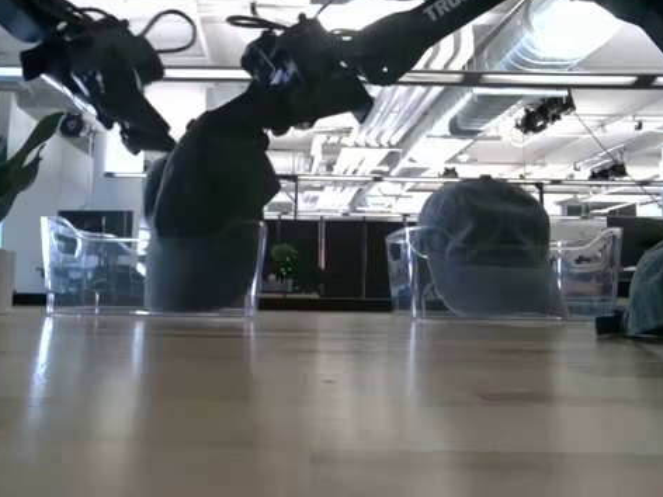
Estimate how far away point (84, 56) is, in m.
0.477
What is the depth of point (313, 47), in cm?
58.3
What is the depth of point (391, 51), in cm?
53.2
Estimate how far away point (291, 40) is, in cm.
46.5
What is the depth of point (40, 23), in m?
0.537
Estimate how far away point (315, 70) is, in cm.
46.7
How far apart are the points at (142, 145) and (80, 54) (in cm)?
13.4
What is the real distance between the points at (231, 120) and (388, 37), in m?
0.210
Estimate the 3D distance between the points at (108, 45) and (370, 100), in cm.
30.9
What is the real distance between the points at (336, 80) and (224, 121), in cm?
15.4
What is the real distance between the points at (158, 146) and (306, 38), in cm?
23.5
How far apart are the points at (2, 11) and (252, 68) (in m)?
0.299
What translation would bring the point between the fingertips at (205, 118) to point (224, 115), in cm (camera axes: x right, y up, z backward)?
2.1, 0.3, 0.2
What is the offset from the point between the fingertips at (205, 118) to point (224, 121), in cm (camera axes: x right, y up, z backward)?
2.1, -0.4, 0.2
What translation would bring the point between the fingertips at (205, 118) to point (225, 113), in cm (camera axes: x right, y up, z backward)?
2.2, 0.6, 0.1
